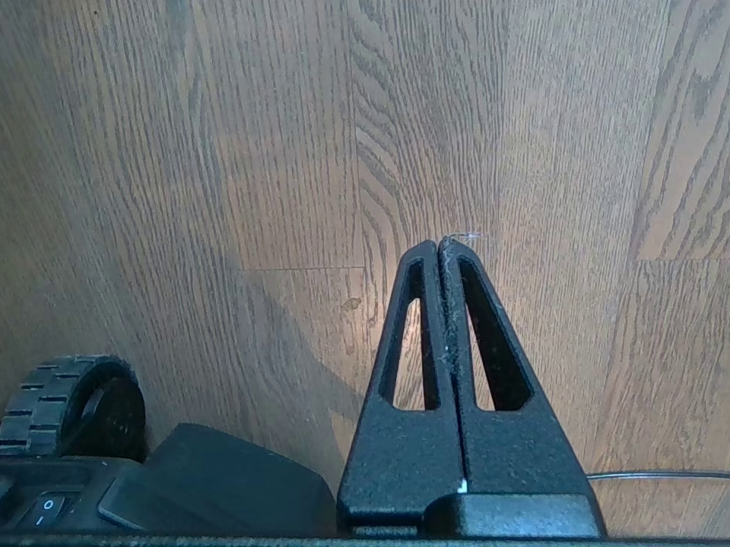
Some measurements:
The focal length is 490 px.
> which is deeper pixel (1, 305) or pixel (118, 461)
Of pixel (1, 305) and pixel (118, 461), the camera is farther from pixel (1, 305).
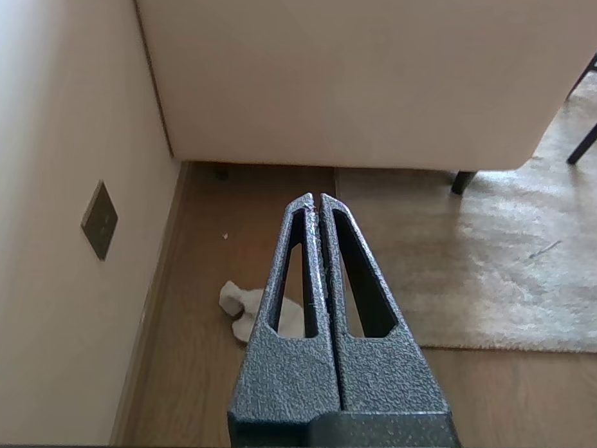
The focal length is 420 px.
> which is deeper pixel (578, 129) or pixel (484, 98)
Of pixel (578, 129) and pixel (484, 98), the camera is farther from pixel (578, 129).
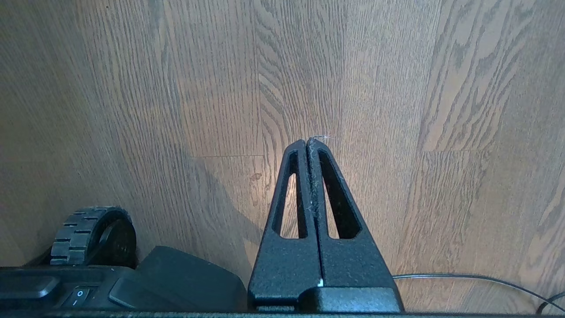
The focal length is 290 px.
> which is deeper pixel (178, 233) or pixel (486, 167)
Of pixel (178, 233) and pixel (486, 167), the camera is farther from pixel (178, 233).
